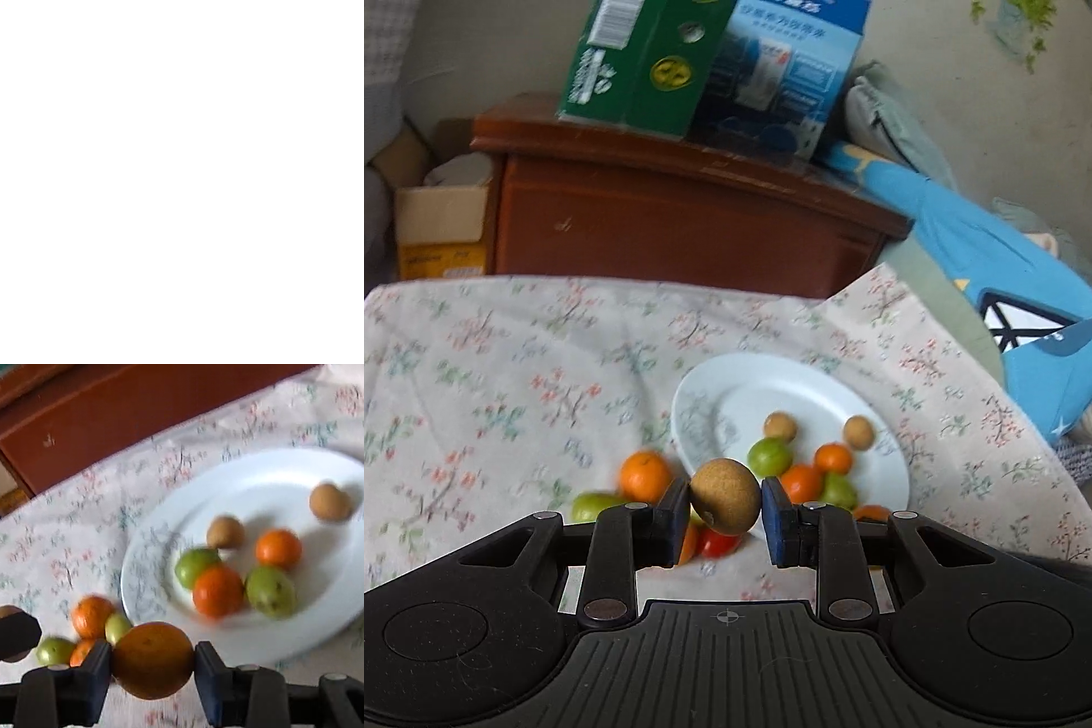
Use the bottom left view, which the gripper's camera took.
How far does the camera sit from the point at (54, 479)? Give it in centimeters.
Around 47.7 centimeters
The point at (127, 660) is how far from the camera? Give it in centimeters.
Around 13.3 centimeters
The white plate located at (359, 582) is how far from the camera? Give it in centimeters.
Around 21.8 centimeters
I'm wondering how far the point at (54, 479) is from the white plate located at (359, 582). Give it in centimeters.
Around 38.3 centimeters
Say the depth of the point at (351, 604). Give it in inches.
Around 8.2 inches
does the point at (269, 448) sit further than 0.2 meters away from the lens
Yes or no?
Yes
